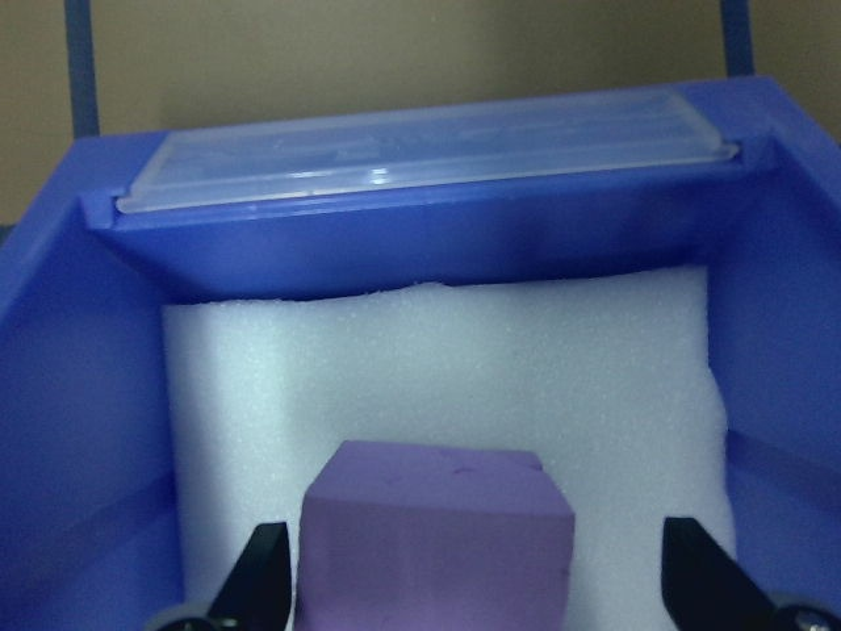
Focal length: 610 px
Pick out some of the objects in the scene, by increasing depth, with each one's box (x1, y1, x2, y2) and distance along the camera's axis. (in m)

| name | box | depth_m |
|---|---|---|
| purple block | [294, 442, 574, 631] | 0.129 |
| blue plastic bin | [0, 79, 841, 631] | 0.150 |
| white foam sheet | [164, 267, 735, 631] | 0.187 |

